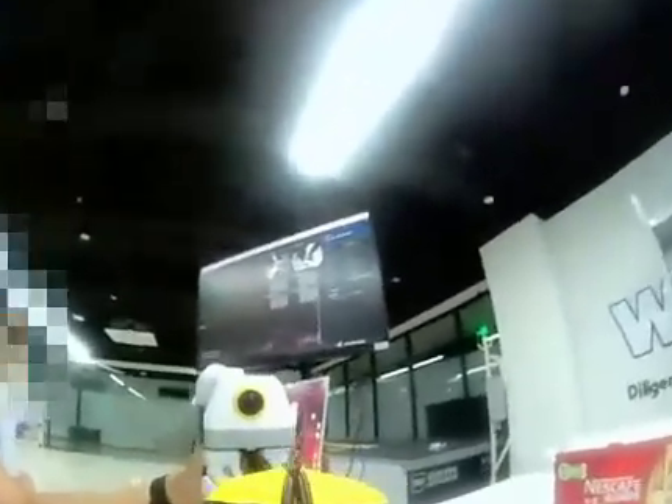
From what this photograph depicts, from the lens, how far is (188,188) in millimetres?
2232

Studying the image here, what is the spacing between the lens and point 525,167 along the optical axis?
216.8 cm

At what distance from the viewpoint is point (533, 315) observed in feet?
7.61

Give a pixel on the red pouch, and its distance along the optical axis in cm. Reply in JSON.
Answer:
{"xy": [310, 418], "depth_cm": 69.2}

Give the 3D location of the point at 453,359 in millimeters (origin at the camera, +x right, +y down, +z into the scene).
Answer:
(1461, 1244, 3685)

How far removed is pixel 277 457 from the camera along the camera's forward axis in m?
0.22

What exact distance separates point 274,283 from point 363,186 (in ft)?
5.37

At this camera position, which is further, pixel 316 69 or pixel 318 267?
pixel 316 69

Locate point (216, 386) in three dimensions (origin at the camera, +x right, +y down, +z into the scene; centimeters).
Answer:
(-9.8, 10.9, 24.2)

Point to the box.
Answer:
(618, 489)

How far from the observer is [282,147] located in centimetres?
205.7

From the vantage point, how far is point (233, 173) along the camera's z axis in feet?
7.17

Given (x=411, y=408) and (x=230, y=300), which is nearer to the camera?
(x=230, y=300)

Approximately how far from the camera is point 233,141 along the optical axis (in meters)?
1.97

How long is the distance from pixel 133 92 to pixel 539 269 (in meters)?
3.13

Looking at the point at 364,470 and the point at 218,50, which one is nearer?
the point at 218,50

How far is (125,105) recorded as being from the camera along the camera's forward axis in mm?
1582

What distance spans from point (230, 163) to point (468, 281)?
2752mm

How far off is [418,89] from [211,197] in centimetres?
161.5
